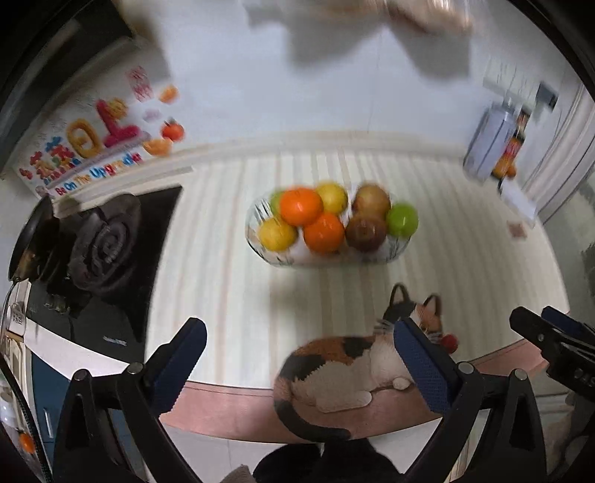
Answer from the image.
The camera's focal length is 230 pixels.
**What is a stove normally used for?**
A stove is used for heating and cooking food.

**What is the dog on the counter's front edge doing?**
It's a cat picture, not a dog.

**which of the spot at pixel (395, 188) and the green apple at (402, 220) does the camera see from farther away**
spot at pixel (395, 188)

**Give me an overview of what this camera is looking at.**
The camera looks down at a kitchen counter with a striped surface and a bowl of mixed fruit near the middle. A black stove is on the left, colorful stickers decorate the wall behind it, and bottles stand in the far right corner. Dark gripper parts show along the bottom and right side.

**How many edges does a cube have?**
A cube has twelve edges.

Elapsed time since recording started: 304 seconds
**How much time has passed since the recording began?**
304 seconds have passed since the recording began.

